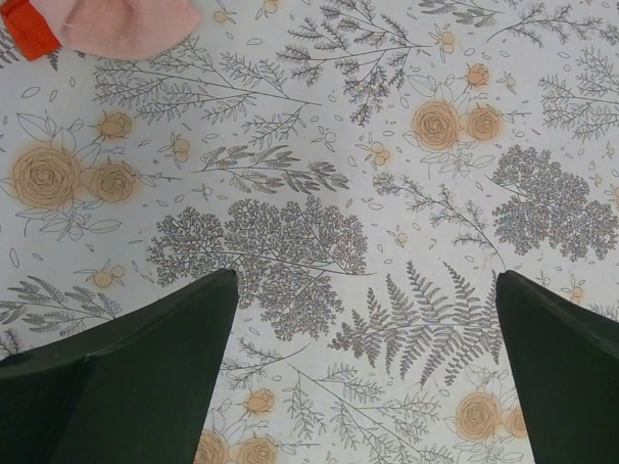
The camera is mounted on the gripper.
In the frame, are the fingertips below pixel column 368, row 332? No
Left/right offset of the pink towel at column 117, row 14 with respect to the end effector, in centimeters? Left: 16.9cm
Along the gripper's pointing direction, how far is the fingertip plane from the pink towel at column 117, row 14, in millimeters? 212mm
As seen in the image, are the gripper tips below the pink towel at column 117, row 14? Yes
